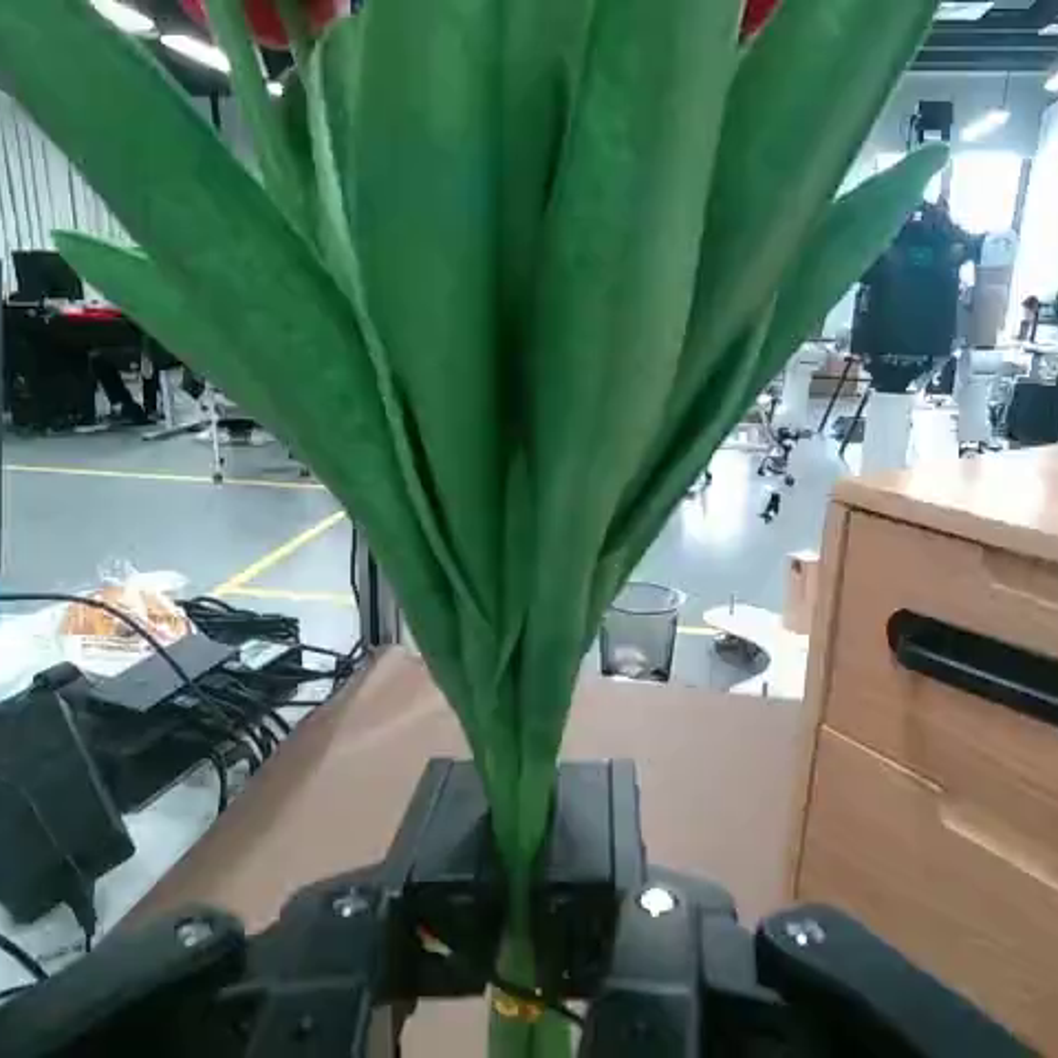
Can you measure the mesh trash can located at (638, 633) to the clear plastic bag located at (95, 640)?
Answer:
179.1 centimeters
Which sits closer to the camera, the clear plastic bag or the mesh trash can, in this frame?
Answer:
the clear plastic bag
